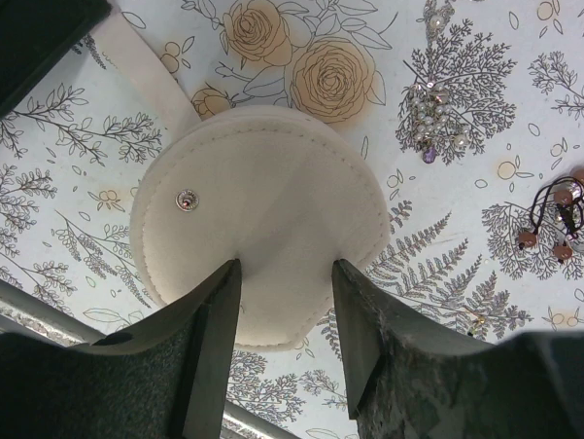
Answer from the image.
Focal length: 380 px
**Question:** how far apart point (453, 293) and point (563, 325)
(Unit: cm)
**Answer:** 7.0

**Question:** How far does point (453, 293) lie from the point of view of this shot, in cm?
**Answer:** 21.0

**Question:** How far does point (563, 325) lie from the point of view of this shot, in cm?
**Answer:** 21.8

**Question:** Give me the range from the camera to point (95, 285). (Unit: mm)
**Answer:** 205

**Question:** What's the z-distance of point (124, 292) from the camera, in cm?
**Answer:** 20.6

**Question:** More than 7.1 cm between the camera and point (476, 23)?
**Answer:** Yes.

